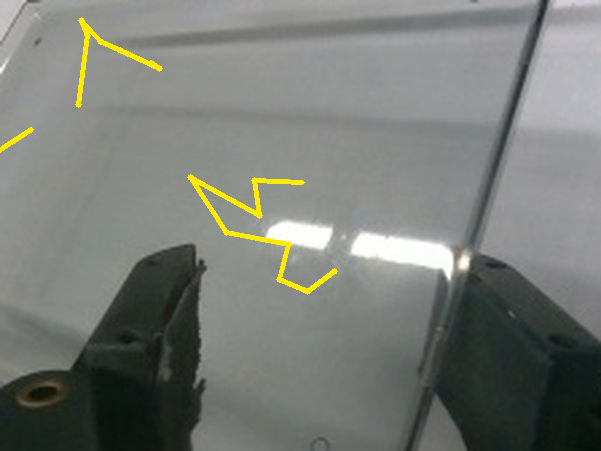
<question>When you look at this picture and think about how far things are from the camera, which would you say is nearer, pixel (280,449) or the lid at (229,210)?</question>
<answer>pixel (280,449)</answer>
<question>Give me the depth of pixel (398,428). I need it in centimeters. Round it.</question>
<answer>approximately 11 centimeters</answer>
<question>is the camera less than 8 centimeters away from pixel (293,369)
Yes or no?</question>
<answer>no</answer>
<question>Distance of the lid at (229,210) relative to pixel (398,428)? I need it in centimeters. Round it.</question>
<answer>approximately 9 centimeters</answer>
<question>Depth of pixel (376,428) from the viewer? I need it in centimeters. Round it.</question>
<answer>approximately 11 centimeters</answer>
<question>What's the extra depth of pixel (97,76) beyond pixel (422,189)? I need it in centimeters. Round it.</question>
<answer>approximately 10 centimeters</answer>
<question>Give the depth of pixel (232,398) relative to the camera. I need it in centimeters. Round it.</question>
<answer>approximately 14 centimeters</answer>
